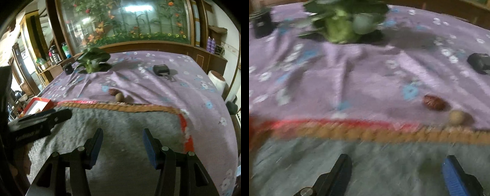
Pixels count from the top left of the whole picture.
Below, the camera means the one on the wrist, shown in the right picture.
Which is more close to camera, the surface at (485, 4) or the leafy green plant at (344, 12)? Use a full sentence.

From the camera's viewpoint, the closer of the surface at (485, 4) and the leafy green plant at (344, 12) is the leafy green plant at (344, 12).

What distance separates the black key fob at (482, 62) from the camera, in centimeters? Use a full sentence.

The estimated depth of the black key fob at (482, 62) from the camera is 28.4 centimeters.

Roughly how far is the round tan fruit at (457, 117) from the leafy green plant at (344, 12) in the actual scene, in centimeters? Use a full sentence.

A string stretched from the round tan fruit at (457, 117) to the leafy green plant at (344, 12) would measure 24.4 centimeters.

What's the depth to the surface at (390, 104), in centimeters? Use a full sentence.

In camera coordinates, the surface at (390, 104) has a depth of 21.9 centimeters.

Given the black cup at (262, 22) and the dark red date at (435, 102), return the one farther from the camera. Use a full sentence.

Between the black cup at (262, 22) and the dark red date at (435, 102), the object deeper in the scene is the black cup.

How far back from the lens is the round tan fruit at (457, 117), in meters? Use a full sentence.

The z-distance from the camera to the round tan fruit at (457, 117) is 0.194 meters.

